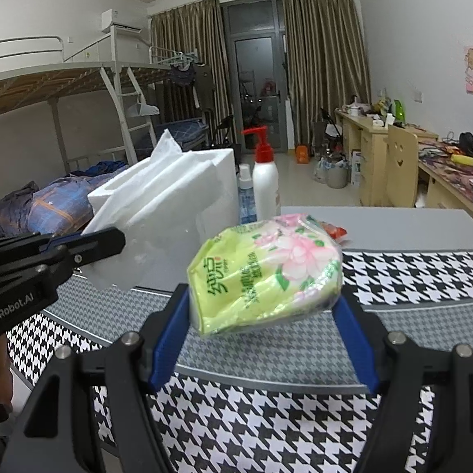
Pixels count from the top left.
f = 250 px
A gripper starting at the camera moves straight at a fixed speed. Which of the green flowered tissue pack or the red-capped pump bottle near (264, 178) takes more time to reach?
the red-capped pump bottle
If an ultrasonic sensor beside the lens pinged both, which echo would return last: the red-capped pump bottle near (264, 178) or the green flowered tissue pack?
the red-capped pump bottle
